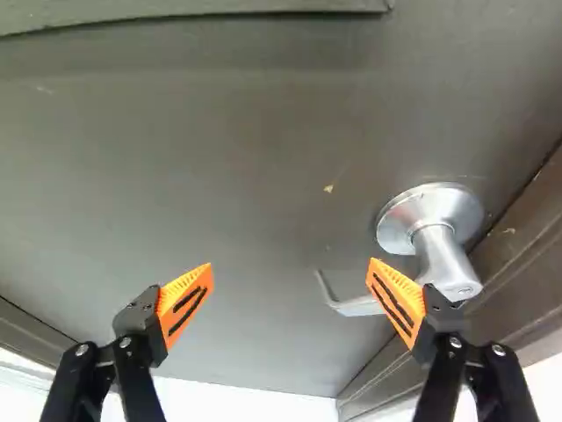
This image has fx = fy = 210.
Input: What's the distance to the spot at (248, 397) from the camera position, in inches?
Output: approximately 31.7 inches
Input: Please report the distance between the lens and the spot at (76, 407). Report lengths in inches.
Output: approximately 3.0 inches
Input: How much distance separates the camera from the spot at (475, 377), in inches?
Output: approximately 4.0 inches
Input: Which has the larger depth value, the spot at (471, 381) or the spot at (138, 394)?
Output: the spot at (471, 381)
Input: What depth does the camera see the spot at (324, 399) at, in inches?
Output: approximately 31.4 inches
Input: How far away from the viewer does the spot at (436, 396) sit, in inches?
Output: approximately 3.2 inches
Input: Give the 3D distance separating the spot at (324, 399) and the spot at (138, 394). Report lengths in inches.
Output: approximately 38.1 inches
Input: Distance between the spot at (436, 396) and the spot at (76, 407) please
Report lengths in inches.
Output: approximately 5.6 inches
